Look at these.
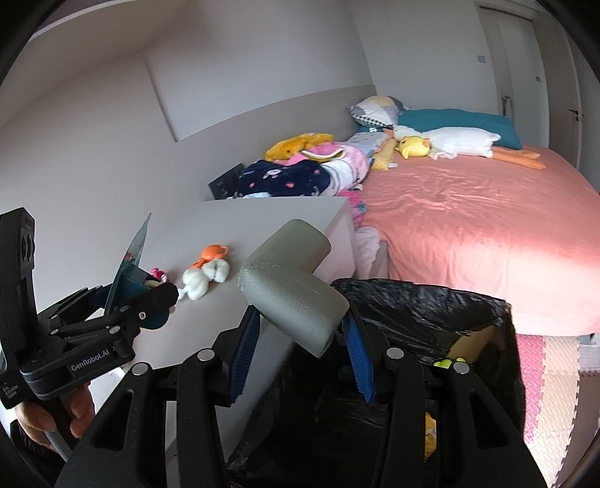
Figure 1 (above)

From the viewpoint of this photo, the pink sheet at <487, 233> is six hundred three millimetres away.
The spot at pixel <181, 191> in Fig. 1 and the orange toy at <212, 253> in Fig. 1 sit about three hundred ninety-five millimetres from each other.
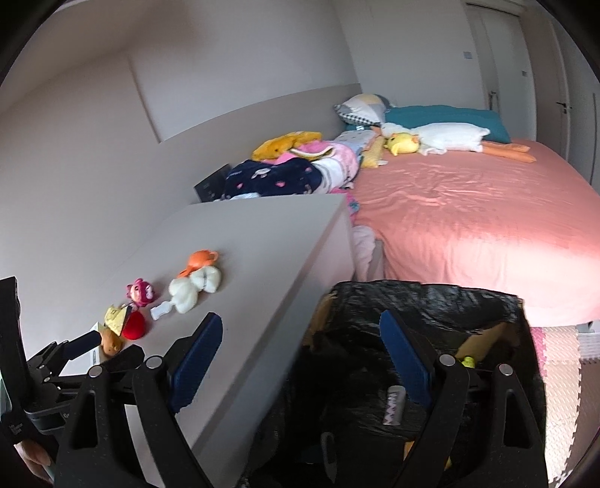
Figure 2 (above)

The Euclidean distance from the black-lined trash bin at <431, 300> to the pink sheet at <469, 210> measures six hundred twenty-six millimetres.
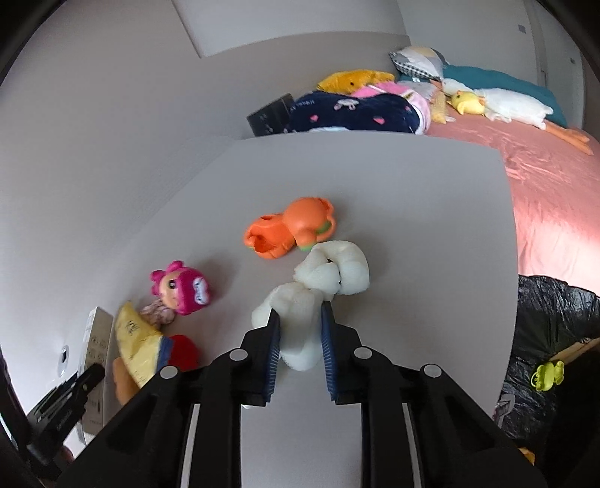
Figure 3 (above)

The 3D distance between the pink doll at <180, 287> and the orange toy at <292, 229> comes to ninety-seven millimetres.
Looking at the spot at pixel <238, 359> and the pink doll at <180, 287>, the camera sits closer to the spot at pixel <238, 359>.
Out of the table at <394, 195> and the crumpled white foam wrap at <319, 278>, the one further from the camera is the table.
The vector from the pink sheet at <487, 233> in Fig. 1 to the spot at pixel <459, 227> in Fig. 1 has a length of one hundred fourteen millimetres.
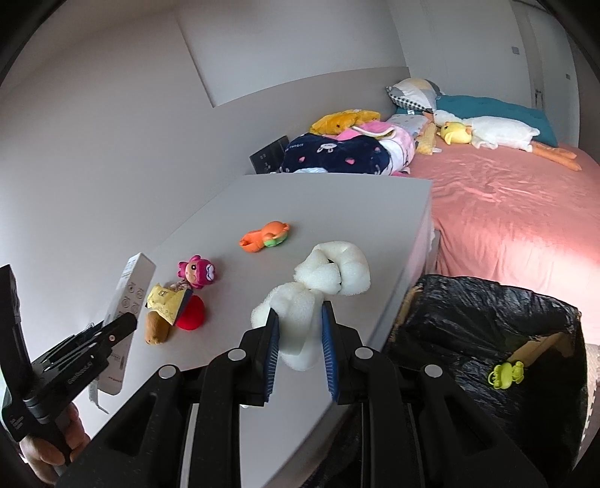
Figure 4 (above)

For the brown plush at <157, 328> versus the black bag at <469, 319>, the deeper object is the black bag.
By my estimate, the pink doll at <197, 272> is two hundred eighty millimetres from the camera.
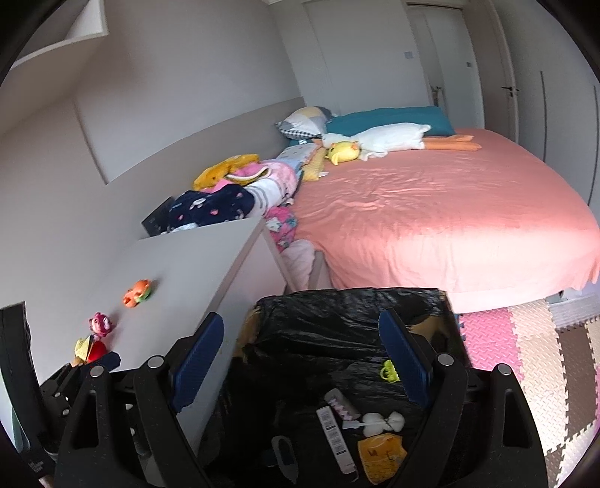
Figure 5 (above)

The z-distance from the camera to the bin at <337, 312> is three hundred fifty-six millimetres.
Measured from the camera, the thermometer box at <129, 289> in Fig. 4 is one hundred seventy-six millimetres away.
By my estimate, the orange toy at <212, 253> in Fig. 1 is three hundred fifty-five millimetres from the camera.
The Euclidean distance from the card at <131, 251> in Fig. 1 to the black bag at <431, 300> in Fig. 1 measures three hundred seventy-nine millimetres.
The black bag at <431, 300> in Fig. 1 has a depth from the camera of three hundred sixteen millimetres.
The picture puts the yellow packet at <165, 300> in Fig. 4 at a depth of two hundred forty-six millimetres.
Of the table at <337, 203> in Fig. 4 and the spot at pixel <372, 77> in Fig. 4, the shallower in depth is the table at <337, 203> in Fig. 4.
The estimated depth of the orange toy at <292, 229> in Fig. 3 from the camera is one hundred seventy millimetres.
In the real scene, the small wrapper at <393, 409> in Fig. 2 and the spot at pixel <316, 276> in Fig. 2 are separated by two hundred eighty-eight millimetres, point to point.
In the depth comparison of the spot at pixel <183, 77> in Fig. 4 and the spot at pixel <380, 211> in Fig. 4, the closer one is the spot at pixel <380, 211> in Fig. 4.
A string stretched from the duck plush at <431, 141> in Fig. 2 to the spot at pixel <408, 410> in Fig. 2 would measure one thousand four hundred twelve millimetres.
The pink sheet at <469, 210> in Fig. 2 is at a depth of six hundred eighty-seven millimetres.
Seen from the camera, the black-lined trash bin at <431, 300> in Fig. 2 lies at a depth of two hundred ninety-nine millimetres.
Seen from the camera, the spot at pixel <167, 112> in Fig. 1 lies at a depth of five hundred seven millimetres.
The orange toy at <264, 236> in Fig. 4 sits three hundred millimetres from the camera.
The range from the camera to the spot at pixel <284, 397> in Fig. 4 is one hundred sixty-seven millimetres.
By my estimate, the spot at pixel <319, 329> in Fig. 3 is one hundred eleven millimetres from the camera.
